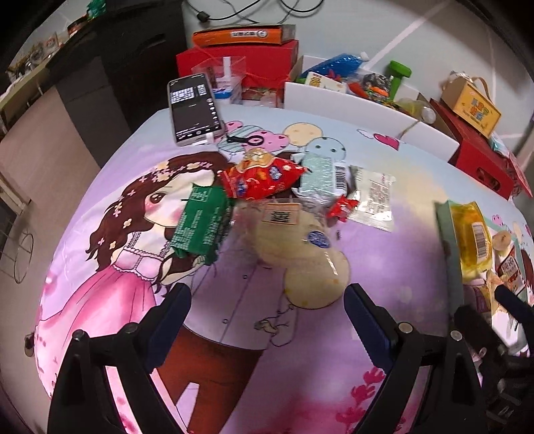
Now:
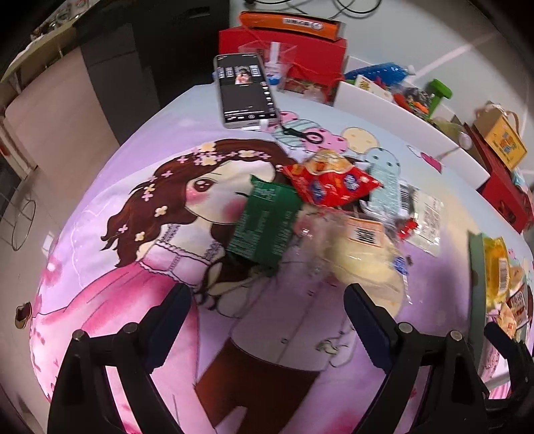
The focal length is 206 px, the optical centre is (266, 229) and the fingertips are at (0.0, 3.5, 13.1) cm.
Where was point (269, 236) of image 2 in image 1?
[201, 230]
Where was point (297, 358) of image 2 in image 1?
[238, 337]
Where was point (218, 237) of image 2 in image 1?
[169, 238]
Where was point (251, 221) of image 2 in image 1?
[188, 220]
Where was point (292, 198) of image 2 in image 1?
[221, 196]
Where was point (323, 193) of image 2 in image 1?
[244, 187]
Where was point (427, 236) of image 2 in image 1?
[375, 211]
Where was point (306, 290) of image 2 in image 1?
[240, 274]
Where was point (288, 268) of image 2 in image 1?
[224, 256]
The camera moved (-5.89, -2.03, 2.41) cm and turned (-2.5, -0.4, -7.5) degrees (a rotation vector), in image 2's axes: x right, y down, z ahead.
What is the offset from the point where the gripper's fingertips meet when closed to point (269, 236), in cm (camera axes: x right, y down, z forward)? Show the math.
In image 1: (201, 230)
Lens distortion: small
With the camera's turn undone = (201, 230) rotated by (2.5, 0.4, 7.5) degrees = (203, 213)
Parallax in x = 203 − 269 = -66 px
Pixels from centre = 203 − 266 = -63 px
Depth = (focal length × move right − pixels from centre × move ahead) ÷ parallax = (206 × (-5.89) − (-63) × 2.41) ÷ (-66) = (-1213.34 − (-151.83)) ÷ (-66) = -1061.51 ÷ (-66) = 16.1 cm
Right of the camera = (x − centre x) × depth ÷ focal length = (269 − 266) × 16.1 ÷ 206 = 0.2 cm
Down from the camera = (y − centre y) × depth ÷ focal length = (236 − 229) × 16.1 ÷ 206 = 0.5 cm
Offset = (right, down, depth) − fingertips = (0.2, 0.5, 16.1) − (0.0, 3.5, 13.1) = (0.2, -3.0, 3.0) cm
Would closing now pinch that exact spot? no
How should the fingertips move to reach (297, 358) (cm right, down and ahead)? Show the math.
In image 1: (238, 337)
Lens distortion: too large to triangulate
Depth ≈ 13.8 cm
Right of the camera ≈ 2.5 cm
Down from the camera ≈ 10.2 cm
Offset = (right, down, depth) − fingertips = (2.5, 10.2, 13.8) − (0.0, 3.5, 13.1) = (2.5, 6.7, 0.7) cm
Would closing now pinch that exact spot? no
